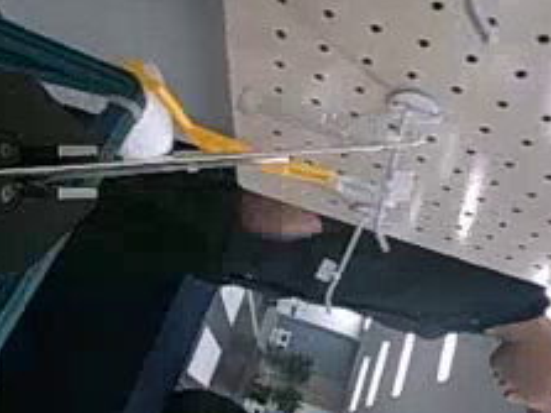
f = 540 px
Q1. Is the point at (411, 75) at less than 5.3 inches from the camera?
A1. No.

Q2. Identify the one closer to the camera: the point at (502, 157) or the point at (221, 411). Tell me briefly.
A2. That's the point at (502, 157).

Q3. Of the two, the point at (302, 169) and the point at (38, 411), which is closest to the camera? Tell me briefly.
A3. That would be the point at (302, 169).

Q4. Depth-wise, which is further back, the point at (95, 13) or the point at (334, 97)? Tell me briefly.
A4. The point at (95, 13) is the more distant one.

